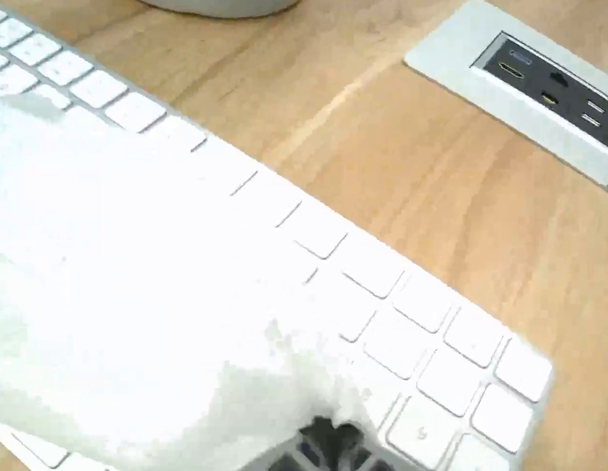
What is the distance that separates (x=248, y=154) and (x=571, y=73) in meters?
0.220

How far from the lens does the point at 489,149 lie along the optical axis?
216 millimetres

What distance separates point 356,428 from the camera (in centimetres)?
10.4

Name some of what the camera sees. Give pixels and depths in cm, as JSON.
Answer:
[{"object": "wipe", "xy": [94, 274], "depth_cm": 12.8}]

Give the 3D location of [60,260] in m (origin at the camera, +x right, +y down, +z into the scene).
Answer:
(-0.066, 0.006, 0.127)

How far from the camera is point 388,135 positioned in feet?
0.681

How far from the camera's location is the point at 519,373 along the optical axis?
0.138m

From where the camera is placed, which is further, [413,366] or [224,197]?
[224,197]

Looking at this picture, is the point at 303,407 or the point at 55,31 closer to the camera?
the point at 303,407

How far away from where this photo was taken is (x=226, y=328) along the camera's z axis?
126 millimetres

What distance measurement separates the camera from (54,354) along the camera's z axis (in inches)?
4.56

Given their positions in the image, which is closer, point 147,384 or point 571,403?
point 147,384

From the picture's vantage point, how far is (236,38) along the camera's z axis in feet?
0.754

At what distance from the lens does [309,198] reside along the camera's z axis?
165 millimetres

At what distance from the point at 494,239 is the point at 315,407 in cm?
10.6

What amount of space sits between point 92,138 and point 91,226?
0.035 metres

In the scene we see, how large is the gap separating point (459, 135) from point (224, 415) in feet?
0.543

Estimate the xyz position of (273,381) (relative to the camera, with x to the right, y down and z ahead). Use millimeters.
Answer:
(-8, 37, 121)
